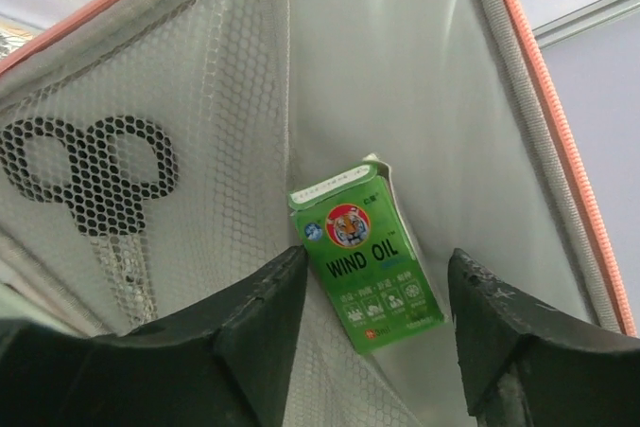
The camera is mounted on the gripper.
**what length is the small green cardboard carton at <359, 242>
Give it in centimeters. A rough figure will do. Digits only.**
6

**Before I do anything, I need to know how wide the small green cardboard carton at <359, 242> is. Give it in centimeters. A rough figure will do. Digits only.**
4

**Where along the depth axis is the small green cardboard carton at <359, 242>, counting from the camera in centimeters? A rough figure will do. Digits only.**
14

